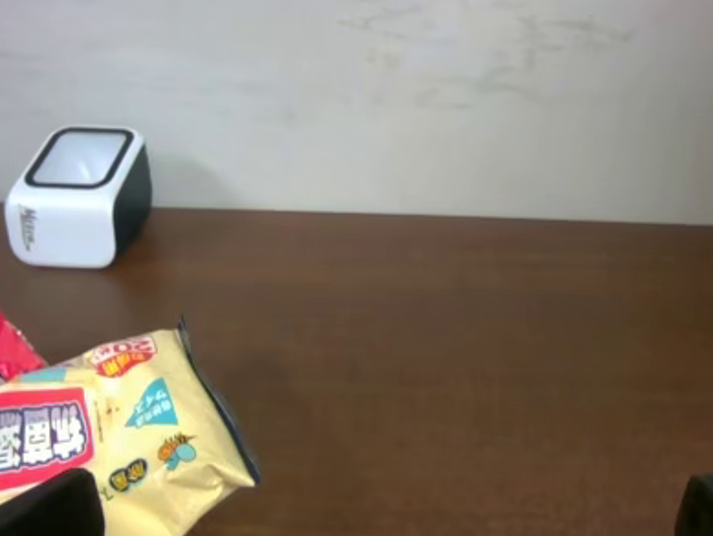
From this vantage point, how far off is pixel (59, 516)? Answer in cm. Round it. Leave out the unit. 8
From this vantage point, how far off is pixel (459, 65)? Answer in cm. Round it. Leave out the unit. 56
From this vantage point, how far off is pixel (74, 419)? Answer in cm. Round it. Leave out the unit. 29
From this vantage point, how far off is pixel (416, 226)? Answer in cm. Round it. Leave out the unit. 60
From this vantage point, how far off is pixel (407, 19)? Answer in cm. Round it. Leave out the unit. 54
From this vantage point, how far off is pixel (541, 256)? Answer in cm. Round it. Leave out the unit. 55
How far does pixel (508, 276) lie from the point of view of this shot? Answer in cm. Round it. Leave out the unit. 51
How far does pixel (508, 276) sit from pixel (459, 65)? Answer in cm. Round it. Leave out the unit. 21
